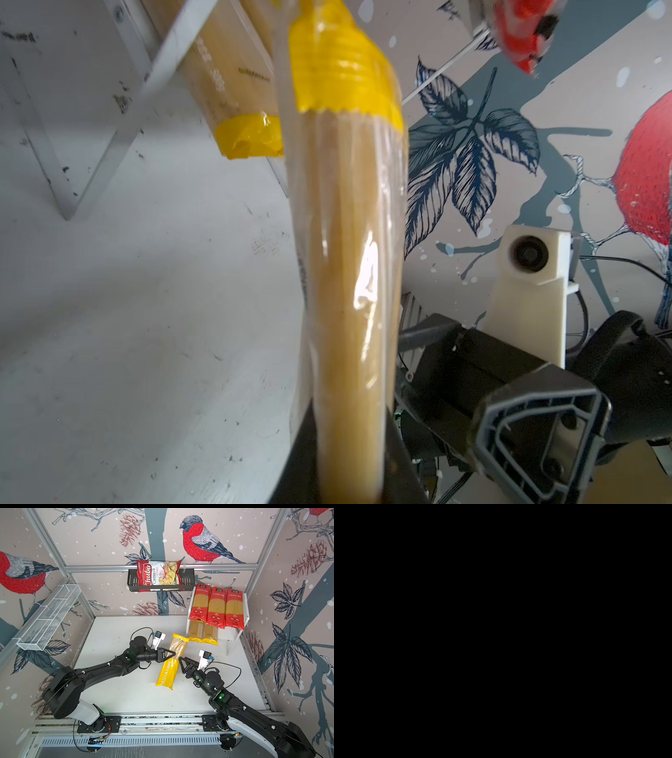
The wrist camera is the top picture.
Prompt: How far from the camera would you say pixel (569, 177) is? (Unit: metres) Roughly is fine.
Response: 0.48

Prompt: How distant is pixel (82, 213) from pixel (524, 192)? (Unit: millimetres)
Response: 634

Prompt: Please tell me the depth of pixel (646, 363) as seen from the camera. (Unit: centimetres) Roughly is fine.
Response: 18

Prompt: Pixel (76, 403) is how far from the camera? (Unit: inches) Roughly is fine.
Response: 8

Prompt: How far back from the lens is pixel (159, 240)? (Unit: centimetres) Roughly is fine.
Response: 29

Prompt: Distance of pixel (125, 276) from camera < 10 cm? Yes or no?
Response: No.

